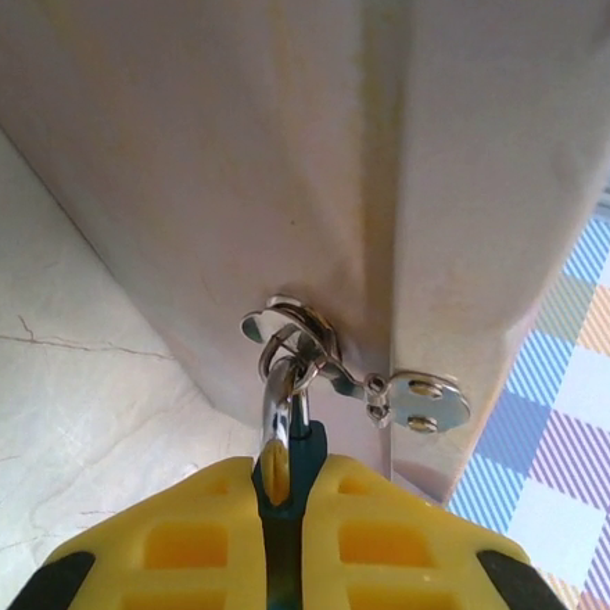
Operator: how far is the hasp near 294,329 off the gripper centerline, left or right?
Robot: 0.2 centimeters right
Operator: Along the tool's pointing axis, how far past the tip is the hasp near 294,329?
Robot: around 1.4 centimeters
Operator: How far sideways must you move the gripper to be aligned with the shackle near 277,406?
Robot: 0.1 centimeters left
Operator: i need the depth for the shackle near 277,406
Robot: around 9.0 centimeters
